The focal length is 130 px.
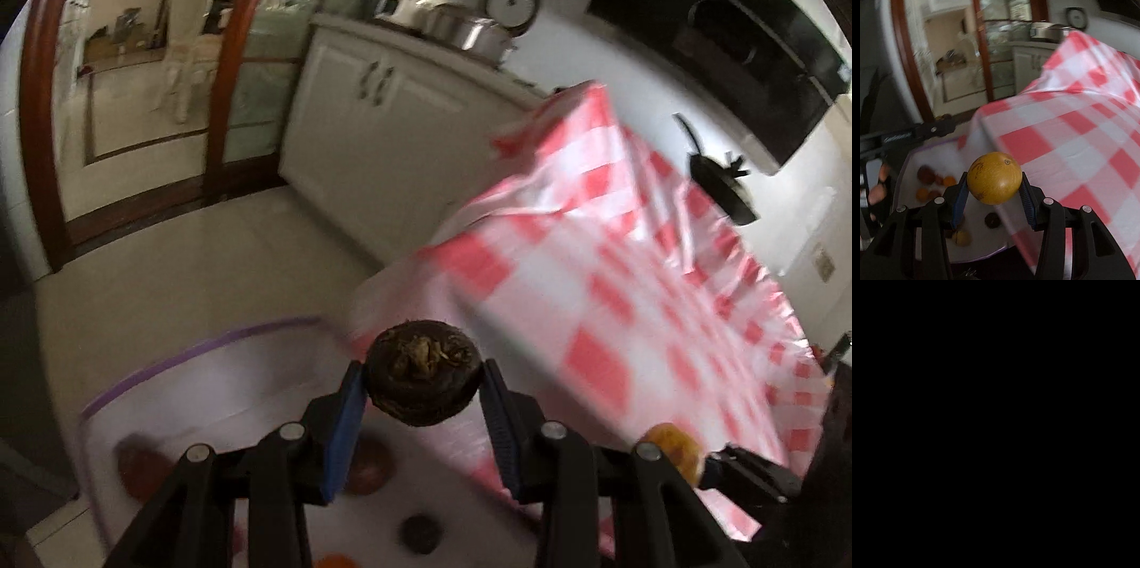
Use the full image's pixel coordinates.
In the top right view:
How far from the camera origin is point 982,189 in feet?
0.294

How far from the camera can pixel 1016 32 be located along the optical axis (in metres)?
1.122

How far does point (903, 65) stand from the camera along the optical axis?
0.818 metres

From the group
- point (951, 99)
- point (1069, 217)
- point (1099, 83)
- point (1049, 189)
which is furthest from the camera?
point (951, 99)

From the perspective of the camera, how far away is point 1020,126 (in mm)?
195

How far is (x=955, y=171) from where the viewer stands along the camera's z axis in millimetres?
410

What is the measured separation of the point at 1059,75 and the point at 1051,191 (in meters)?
0.267

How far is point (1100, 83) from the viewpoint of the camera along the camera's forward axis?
0.272 m

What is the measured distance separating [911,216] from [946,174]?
0.372 m

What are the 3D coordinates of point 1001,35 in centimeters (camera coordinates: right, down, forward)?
(2.9, -113.1, 110.2)

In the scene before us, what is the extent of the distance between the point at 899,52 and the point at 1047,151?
1343 millimetres

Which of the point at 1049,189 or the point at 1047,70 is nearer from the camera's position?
the point at 1049,189

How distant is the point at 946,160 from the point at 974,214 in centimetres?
19.7

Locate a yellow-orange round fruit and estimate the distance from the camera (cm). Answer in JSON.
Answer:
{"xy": [993, 178], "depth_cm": 9.1}

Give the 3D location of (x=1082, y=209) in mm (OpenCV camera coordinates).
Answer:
(53, 43, 63)

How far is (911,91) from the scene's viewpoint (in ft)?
3.311

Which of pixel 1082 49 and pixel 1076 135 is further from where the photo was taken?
pixel 1082 49

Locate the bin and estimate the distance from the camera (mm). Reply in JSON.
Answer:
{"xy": [906, 165], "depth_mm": 322}

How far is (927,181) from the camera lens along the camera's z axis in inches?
14.15
